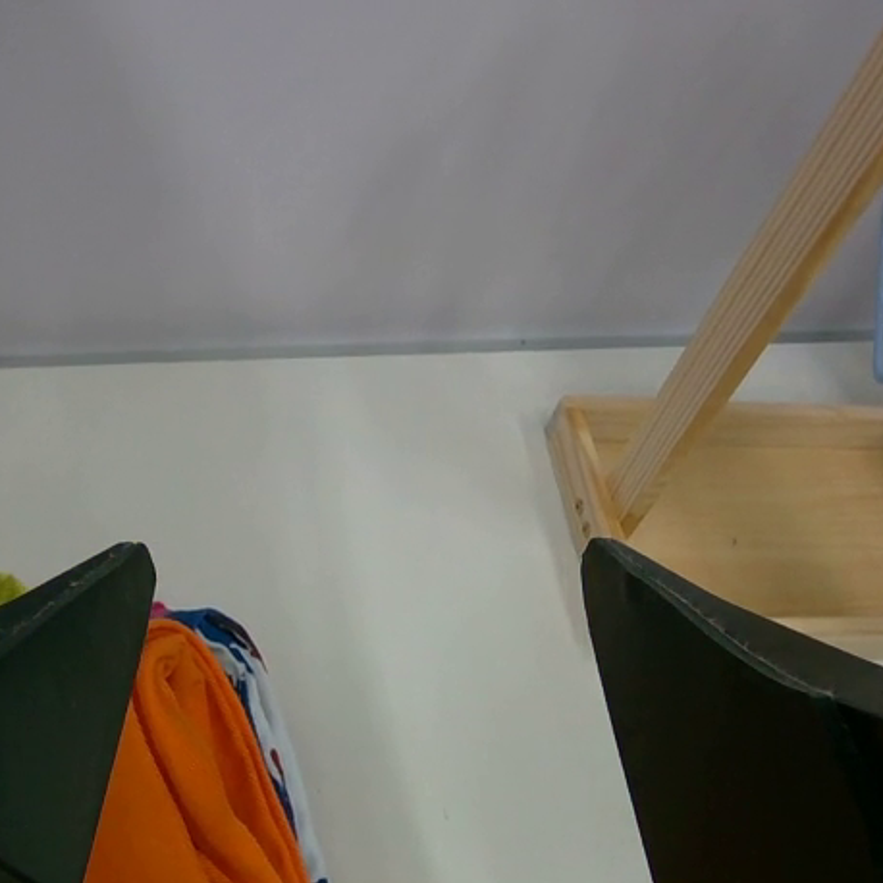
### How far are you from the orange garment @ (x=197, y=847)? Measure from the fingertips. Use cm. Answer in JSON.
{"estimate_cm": 14.5}

